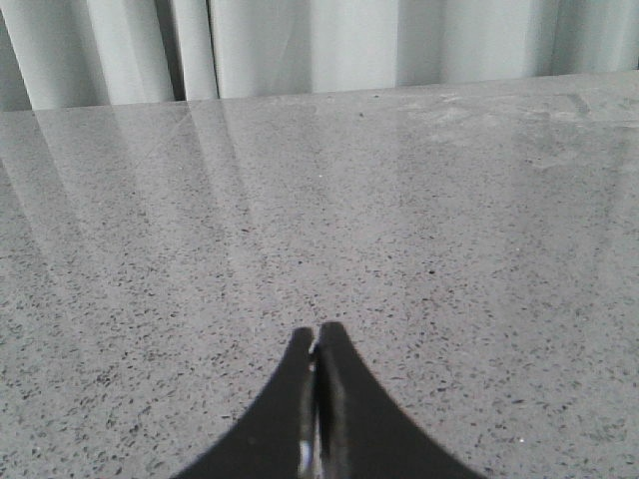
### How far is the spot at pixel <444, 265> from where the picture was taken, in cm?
27.2 centimetres.

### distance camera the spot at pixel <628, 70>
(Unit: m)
0.613 metres.

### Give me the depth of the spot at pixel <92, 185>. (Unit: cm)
41.6 centimetres.

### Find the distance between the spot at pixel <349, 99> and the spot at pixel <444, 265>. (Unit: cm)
37.0 centimetres.

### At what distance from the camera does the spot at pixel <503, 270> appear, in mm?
264 millimetres.

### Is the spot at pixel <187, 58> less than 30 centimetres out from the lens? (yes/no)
No.

